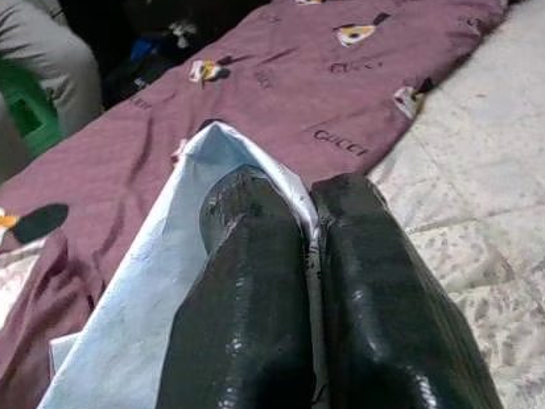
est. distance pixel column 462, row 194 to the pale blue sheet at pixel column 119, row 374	63.8 cm
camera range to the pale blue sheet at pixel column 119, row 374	9.2 cm
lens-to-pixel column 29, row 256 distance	68.1 cm
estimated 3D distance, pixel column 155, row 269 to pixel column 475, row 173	66.9 cm
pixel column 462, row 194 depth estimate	67.2 cm
